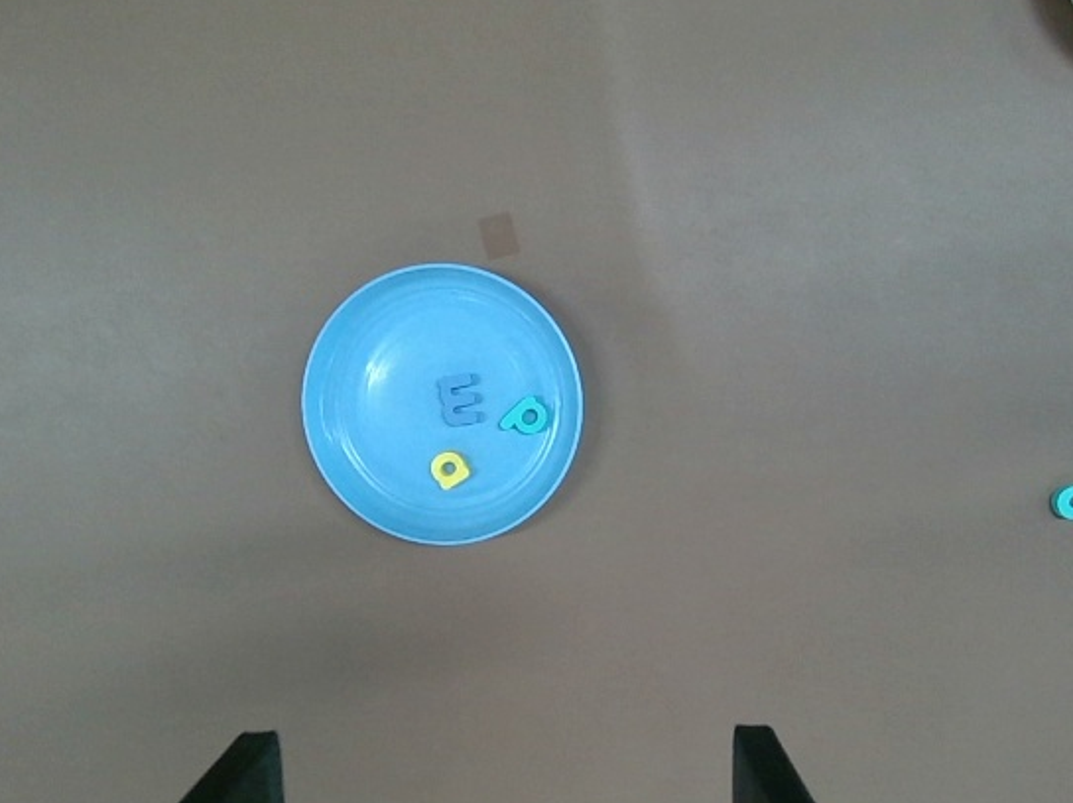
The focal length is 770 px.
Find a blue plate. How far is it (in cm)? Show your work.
Location: (386, 369)
Edges: (302, 404), (583, 404)
Apparent size = 583 − 302 = 281 px
Real size ≈ 19.8 cm
Depth = focal length × real size ÷ apparent size = 770 × 19.8 ÷ 281 = 54.3 cm
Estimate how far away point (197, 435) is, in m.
0.566
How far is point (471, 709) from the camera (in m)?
0.589
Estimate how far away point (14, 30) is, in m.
0.533
